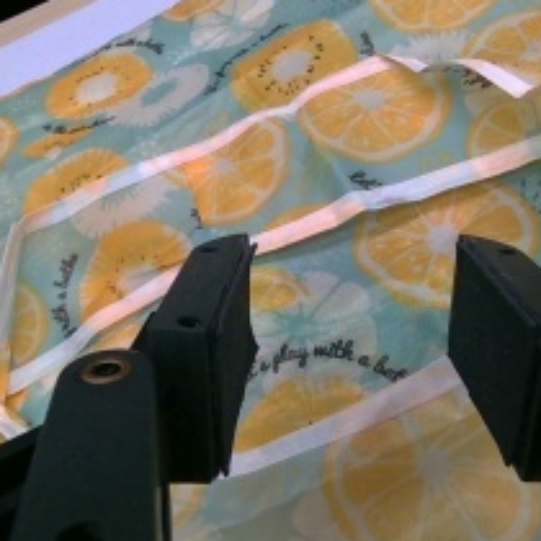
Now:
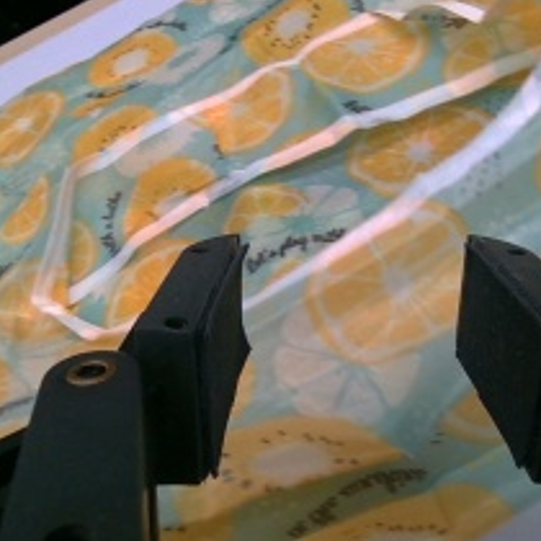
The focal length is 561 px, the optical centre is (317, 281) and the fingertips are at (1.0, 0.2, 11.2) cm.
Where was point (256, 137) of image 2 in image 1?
[243, 206]
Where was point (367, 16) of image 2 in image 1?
[377, 60]
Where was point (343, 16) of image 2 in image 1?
[350, 59]
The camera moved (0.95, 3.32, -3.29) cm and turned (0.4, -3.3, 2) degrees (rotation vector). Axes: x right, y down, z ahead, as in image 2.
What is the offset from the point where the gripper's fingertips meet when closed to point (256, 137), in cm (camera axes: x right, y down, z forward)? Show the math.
Same point in image 1: (243, 206)
Lens distortion: small
With the camera's turn undone = (243, 206) rotated by (-0.4, 3.3, -2) degrees = (273, 212)
Parallax in y = 212 - 137 = 75 px
Pixels from centre = 212 - 281 = -69 px
Depth = (focal length * move down - pixels from centre * move ahead) / parallax = (561 * 3.32 - (-69) * (-3.29)) / 75 = (1862.52 - 227.01) / 75 = 1635.51 / 75 = 21.8 cm
Right of the camera = (x - centre x) * depth / focal length = (256 - 317) * 21.8 / 561 = -2.4 cm
Down from the camera = (y - centre y) * depth / focal length = (137 - 281) * 21.8 / 561 = -5.6 cm
From the fingertips = (right, down, depth) - fingertips = (-2.4, -5.6, 21.8) - (1.0, 0.2, 11.2) = (-3.4, -5.8, 10.6) cm
If I closed now, would that point be between the fingertips? no
